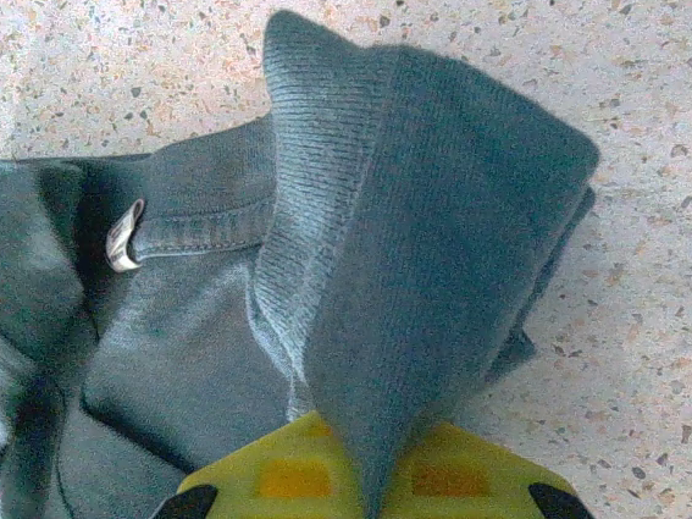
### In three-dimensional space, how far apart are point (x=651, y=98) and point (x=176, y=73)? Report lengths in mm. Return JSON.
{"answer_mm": 143}

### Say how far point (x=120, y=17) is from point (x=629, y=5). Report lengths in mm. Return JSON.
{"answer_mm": 162}

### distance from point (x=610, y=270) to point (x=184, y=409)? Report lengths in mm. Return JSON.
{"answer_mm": 130}

